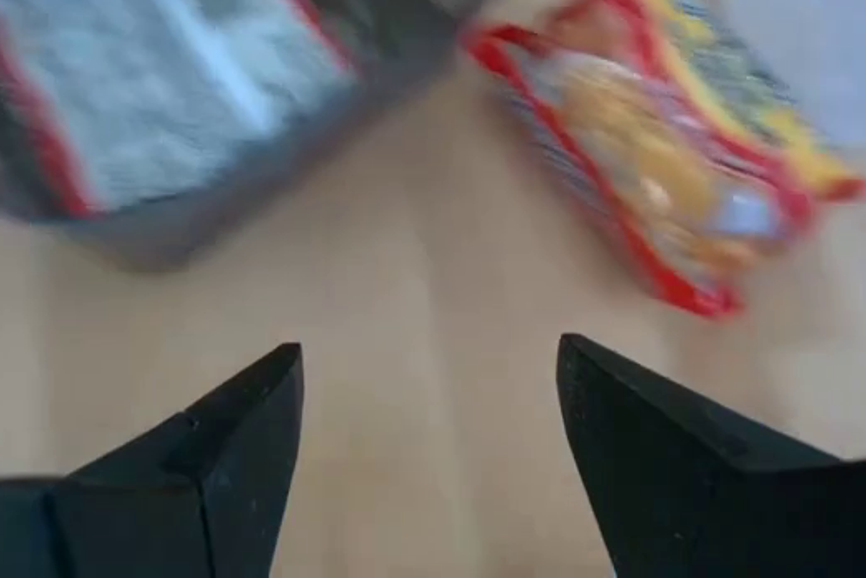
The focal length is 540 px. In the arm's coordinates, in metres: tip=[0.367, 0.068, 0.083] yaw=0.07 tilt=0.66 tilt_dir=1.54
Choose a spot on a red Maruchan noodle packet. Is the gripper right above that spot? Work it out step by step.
Red Maruchan noodle packet: pixel (697, 215)
Where the gripper would land: (386, 407)
Gap right in the image ≈ 0.111 m
Gap up in the image ≈ 0.066 m
Image right, in the arm's axes = (cos(yaw), sin(yaw)) = (cos(0.07), sin(0.07)) = (0.998, 0.070)
Image up, in the arm's axes = (-sin(yaw), cos(yaw)) = (-0.070, 0.998)
Move = gap right × image right + gap up × image up = 0.111 × (0.998, 0.070) + 0.066 × (-0.070, 0.998) = (0.106, 0.074) m
Goal = tip + move = (0.367, 0.068) + (0.106, 0.074) = (0.473, 0.142) m
Distance to move = √(0.106² + 0.074²) = 0.129 m
Lined up (within 0.02 m)? 0.129 ≥ 0.02, so no
